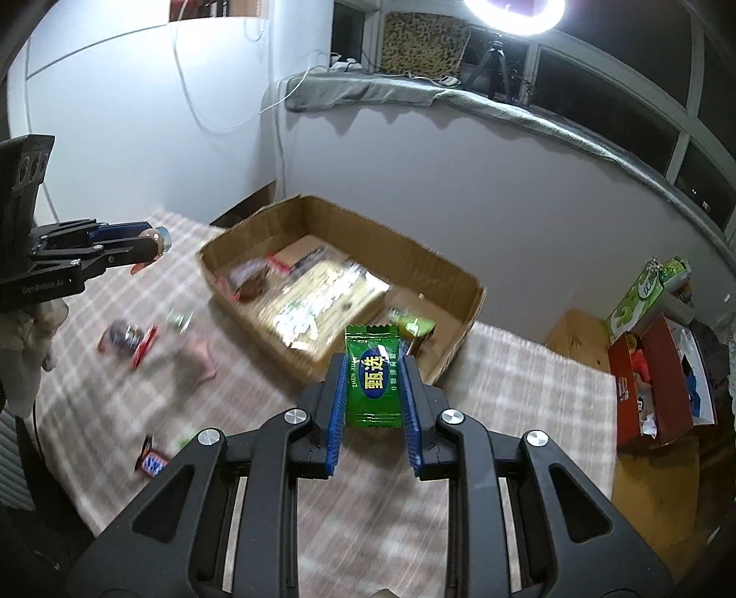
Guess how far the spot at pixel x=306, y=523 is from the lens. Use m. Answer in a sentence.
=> The depth of the spot at pixel x=306, y=523 is 0.15 m.
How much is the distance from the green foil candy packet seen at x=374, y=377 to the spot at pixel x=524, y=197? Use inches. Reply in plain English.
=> Straight-line distance, the green foil candy packet seen at x=374, y=377 to the spot at pixel x=524, y=197: 24 in.
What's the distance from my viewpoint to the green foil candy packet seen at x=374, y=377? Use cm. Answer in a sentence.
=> The z-distance from the camera to the green foil candy packet seen at x=374, y=377 is 11 cm.
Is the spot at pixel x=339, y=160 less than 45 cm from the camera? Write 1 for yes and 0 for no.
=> 0
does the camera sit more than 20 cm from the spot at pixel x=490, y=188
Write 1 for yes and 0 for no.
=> 1
